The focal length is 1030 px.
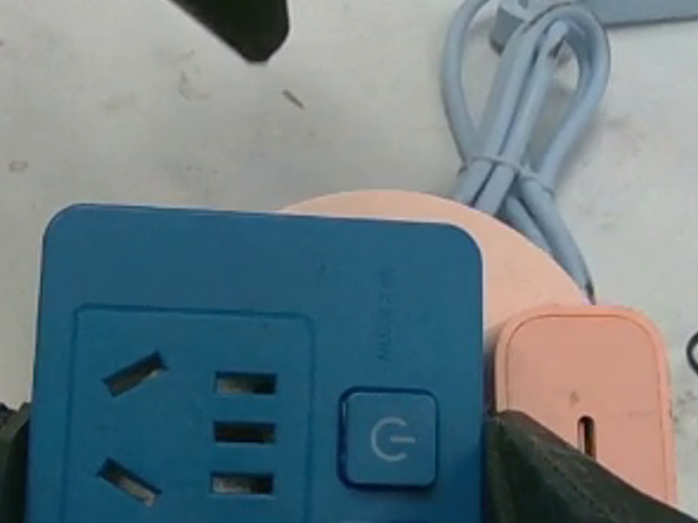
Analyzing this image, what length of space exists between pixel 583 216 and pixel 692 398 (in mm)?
82

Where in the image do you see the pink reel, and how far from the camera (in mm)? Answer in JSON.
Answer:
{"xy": [507, 273], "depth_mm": 189}

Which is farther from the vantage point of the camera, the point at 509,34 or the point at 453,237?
the point at 509,34

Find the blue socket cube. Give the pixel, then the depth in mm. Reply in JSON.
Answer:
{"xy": [223, 356], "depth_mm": 129}

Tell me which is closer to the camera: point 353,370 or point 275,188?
point 353,370

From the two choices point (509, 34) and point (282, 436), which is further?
point (509, 34)

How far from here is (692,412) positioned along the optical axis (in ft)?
1.058

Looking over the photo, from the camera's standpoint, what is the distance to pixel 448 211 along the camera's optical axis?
0.206m

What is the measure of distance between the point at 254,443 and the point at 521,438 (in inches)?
1.28

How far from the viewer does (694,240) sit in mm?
376

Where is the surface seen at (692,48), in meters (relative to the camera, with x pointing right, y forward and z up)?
(0.146, 0.457, 0.091)

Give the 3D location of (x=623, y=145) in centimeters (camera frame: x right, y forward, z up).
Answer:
(10.5, 40.8, 4.4)

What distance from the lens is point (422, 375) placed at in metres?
0.133

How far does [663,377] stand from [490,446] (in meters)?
0.043

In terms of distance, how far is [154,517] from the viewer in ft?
0.400

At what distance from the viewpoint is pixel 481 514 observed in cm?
13.1

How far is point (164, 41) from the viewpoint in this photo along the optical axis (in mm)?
428

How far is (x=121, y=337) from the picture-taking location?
0.126m
